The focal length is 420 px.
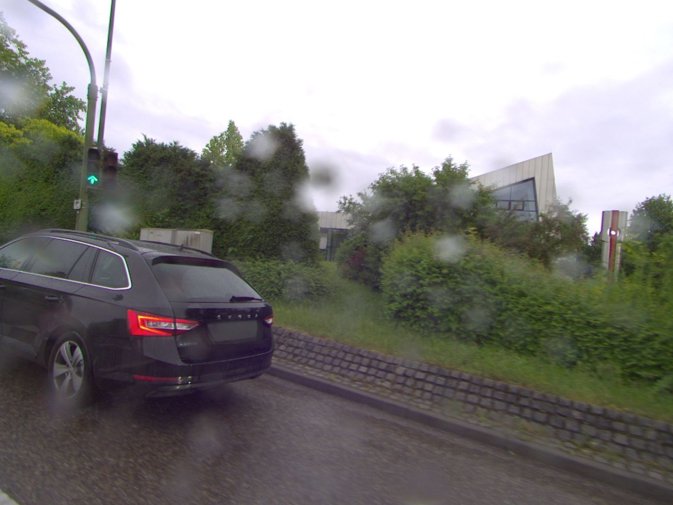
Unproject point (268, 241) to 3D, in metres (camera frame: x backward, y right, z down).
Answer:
(-9.70, -1.57, -0.24)

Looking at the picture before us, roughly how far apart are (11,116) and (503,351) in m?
41.1

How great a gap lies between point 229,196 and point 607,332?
821cm

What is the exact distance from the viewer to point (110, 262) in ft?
12.0

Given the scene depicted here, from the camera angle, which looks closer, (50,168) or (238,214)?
(238,214)

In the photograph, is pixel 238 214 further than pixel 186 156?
No

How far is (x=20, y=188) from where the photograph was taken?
13306 millimetres

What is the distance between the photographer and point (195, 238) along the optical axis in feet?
31.7

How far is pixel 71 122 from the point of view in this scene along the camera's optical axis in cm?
3427

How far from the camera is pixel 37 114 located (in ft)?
107

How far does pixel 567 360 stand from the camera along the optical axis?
20.0 feet

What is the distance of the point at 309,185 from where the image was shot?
10.7 meters

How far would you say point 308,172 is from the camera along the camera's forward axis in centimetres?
1070

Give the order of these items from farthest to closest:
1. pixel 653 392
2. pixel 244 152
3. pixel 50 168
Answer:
pixel 50 168 > pixel 244 152 > pixel 653 392

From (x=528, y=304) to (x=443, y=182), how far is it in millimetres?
5517

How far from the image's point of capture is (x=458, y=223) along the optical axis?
11.2m

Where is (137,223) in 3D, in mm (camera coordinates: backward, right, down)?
(-11184, -5235, -722)

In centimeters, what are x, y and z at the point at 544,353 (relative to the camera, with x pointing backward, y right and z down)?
(-632, 313, 146)

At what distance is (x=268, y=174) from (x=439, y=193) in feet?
14.4

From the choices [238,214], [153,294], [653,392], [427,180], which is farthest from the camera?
[427,180]

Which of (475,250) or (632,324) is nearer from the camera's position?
(632,324)

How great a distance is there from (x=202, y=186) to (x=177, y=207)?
2.87ft

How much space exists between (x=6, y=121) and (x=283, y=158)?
30796 mm
